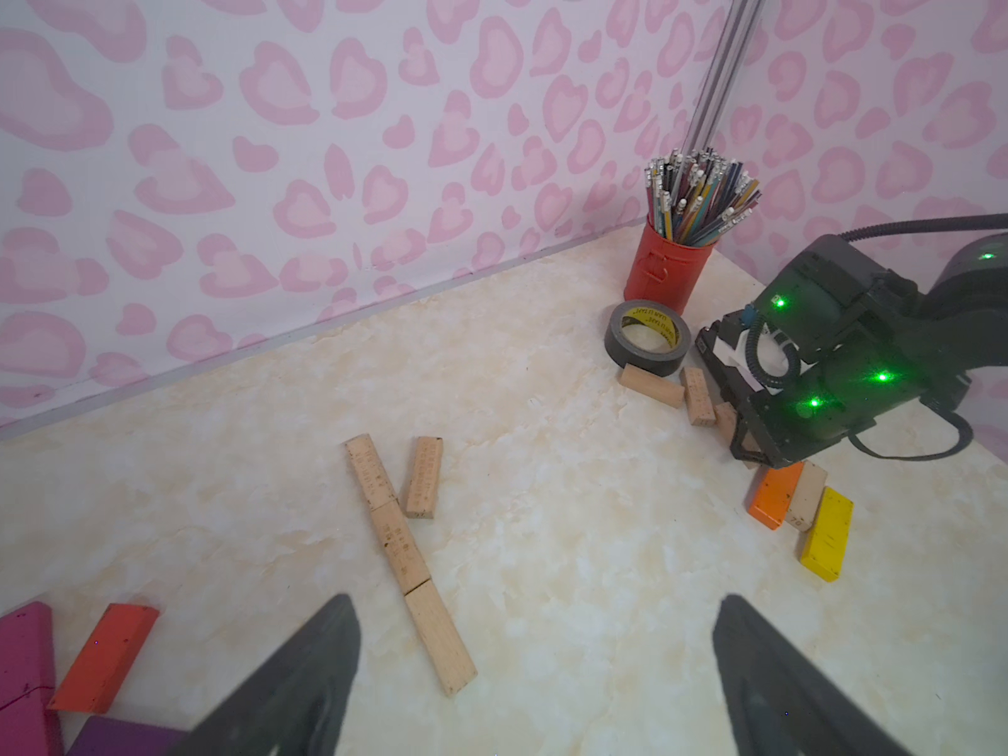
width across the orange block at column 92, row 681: 35mm
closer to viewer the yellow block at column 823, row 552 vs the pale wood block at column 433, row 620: The pale wood block
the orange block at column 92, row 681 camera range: 285mm
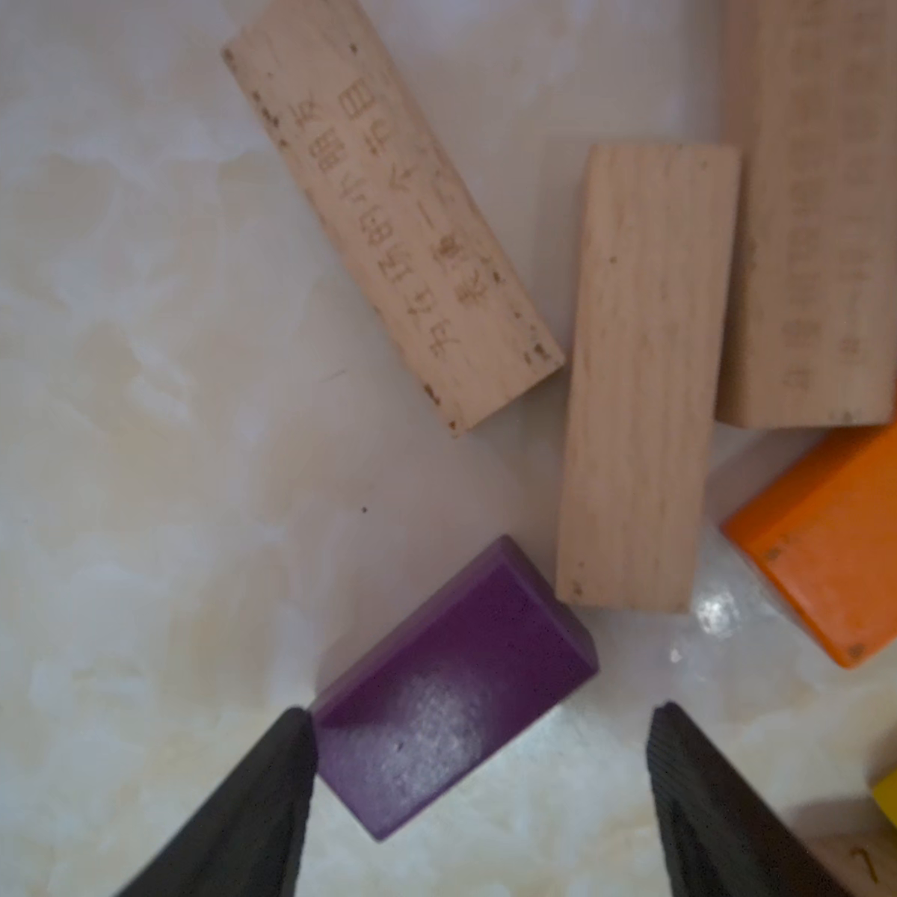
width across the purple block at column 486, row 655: 30mm
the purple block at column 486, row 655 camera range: 97mm
